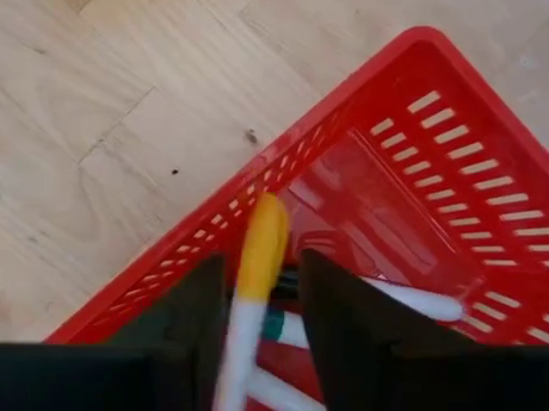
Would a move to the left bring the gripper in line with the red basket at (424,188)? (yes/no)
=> No
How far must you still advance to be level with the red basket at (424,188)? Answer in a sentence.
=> The forward offset of the red basket at (424,188) from the gripper's fingertips along the gripper's pointing direction is 59 millimeters.
